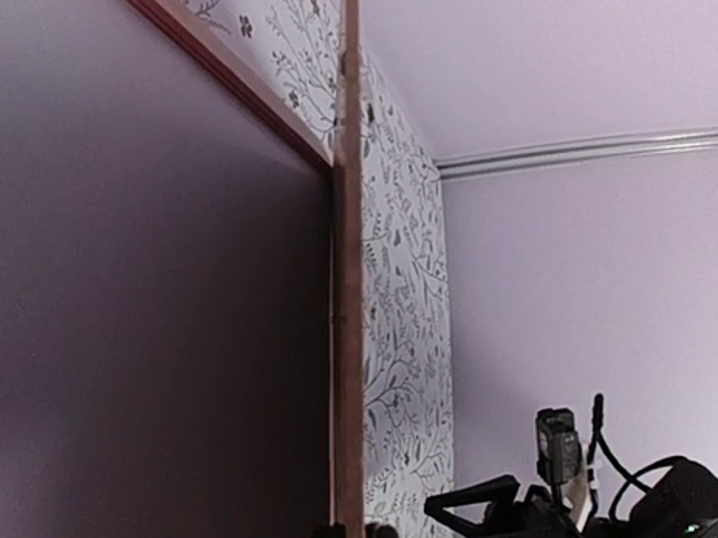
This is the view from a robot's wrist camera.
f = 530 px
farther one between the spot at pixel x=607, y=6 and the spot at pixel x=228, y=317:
The spot at pixel x=607, y=6.
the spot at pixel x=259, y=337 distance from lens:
0.30 metres.
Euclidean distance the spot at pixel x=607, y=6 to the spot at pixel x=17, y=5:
0.59 metres.
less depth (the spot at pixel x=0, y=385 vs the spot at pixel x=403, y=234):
The spot at pixel x=0, y=385.
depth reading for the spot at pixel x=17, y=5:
0.16 metres.
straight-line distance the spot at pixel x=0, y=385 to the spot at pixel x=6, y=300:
0.03 metres.
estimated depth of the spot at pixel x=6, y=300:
0.15 metres.
